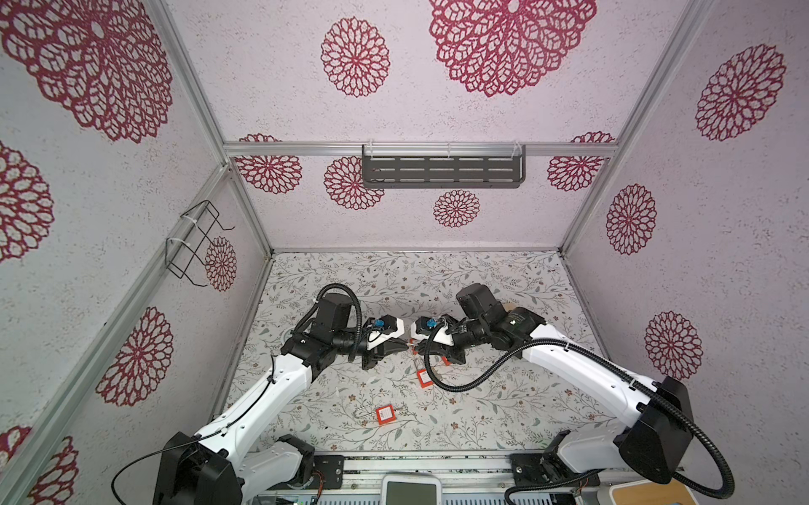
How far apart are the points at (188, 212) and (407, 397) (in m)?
0.76
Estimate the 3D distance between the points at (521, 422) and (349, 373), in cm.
49.2
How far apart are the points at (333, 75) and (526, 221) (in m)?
0.81
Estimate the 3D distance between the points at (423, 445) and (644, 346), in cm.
68.2
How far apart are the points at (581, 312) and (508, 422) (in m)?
0.48
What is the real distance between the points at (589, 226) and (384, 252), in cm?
76.7
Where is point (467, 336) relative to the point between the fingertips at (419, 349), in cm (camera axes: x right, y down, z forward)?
9.2, -4.9, -9.8
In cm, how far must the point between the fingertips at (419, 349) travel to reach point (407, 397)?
21.2
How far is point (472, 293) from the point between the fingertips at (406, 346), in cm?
21.9
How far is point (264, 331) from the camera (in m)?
1.01
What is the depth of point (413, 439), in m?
0.81
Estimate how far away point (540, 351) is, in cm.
52.0
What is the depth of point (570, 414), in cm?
85.3
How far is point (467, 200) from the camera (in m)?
1.12
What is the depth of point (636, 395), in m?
0.43
